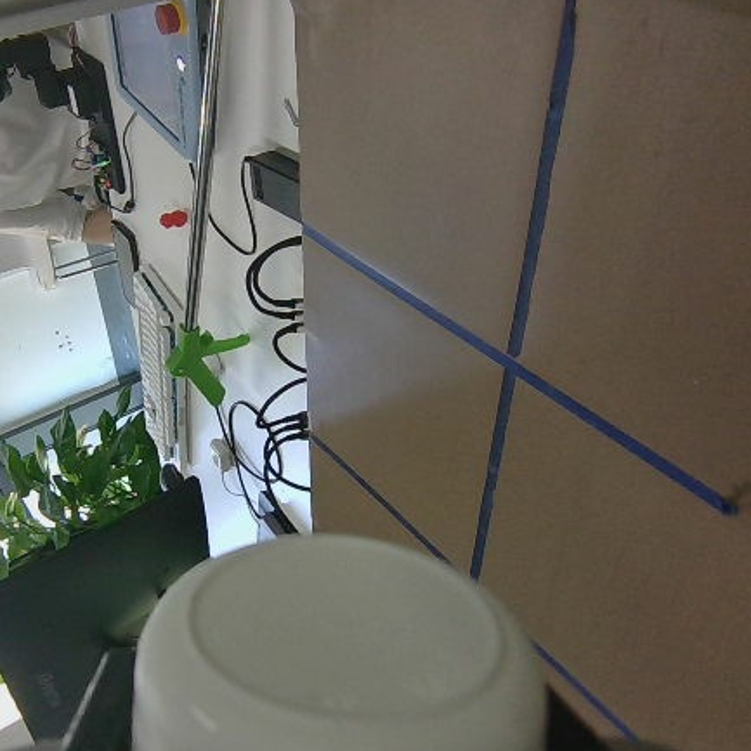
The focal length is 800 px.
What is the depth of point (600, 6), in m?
0.374
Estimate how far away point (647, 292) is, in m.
0.416
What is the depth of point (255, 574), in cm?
12.4
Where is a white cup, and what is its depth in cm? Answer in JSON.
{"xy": [325, 672], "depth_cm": 10.5}
